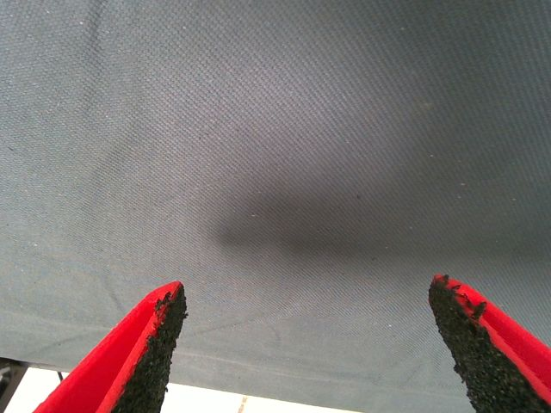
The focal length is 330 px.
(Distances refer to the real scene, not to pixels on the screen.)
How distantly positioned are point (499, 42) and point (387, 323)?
0.420 feet

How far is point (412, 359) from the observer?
0.18m

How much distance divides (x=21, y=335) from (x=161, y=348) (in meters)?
0.17

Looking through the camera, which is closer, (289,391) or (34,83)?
(34,83)

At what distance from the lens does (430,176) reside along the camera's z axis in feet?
0.34

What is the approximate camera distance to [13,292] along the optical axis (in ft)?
0.53

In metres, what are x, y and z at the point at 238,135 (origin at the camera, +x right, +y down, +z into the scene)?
(-0.012, -0.020, 0.098)

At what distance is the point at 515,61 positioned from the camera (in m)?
0.08

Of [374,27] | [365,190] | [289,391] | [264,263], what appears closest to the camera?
[374,27]

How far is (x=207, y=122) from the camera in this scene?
96 millimetres

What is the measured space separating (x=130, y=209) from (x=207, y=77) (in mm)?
60

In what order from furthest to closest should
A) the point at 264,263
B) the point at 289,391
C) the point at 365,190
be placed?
the point at 289,391 > the point at 264,263 > the point at 365,190

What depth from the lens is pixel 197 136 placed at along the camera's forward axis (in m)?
0.10

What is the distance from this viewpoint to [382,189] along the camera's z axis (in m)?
0.11

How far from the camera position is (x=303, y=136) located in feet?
0.32

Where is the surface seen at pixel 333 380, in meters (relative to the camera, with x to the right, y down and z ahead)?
(0.034, 0.114, 0.209)

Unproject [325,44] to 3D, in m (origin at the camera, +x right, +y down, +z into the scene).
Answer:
(0.011, -0.039, 0.081)

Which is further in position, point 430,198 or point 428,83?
point 430,198

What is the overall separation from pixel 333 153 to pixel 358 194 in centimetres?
1.8

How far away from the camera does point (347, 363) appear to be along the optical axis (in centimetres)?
19.1

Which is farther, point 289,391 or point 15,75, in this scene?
point 289,391

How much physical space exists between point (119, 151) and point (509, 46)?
111 millimetres
